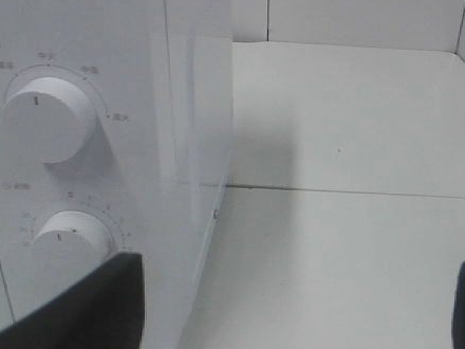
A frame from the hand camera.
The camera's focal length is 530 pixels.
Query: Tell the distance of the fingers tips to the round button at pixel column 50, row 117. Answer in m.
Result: About 0.174 metres
